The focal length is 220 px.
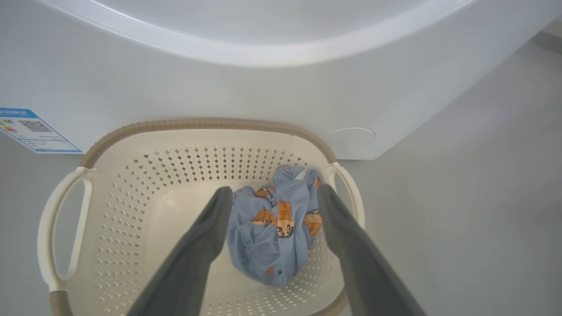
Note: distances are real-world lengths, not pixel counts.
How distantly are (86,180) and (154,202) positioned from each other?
0.13 meters

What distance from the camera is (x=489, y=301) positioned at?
14.64 inches

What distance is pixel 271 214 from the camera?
0.28 metres

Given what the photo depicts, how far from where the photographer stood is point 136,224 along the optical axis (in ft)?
0.95

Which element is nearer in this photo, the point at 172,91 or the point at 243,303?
the point at 172,91

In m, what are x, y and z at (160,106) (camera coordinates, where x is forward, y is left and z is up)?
(0.236, 0.131, 0.051)

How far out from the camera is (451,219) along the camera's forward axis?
0.43 meters

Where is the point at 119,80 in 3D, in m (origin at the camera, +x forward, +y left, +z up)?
(0.196, 0.149, 0.068)

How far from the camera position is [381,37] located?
0.615 ft

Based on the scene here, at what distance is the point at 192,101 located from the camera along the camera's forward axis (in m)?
0.23

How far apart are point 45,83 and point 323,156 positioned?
0.974 ft

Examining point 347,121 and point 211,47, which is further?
point 347,121

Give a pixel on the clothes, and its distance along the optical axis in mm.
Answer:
(271, 237), 276 mm

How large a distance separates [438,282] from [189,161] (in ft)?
1.52

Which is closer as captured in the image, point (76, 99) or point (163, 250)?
point (76, 99)

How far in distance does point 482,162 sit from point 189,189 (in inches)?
26.56

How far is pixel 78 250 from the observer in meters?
0.19

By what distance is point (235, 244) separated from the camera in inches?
11.80
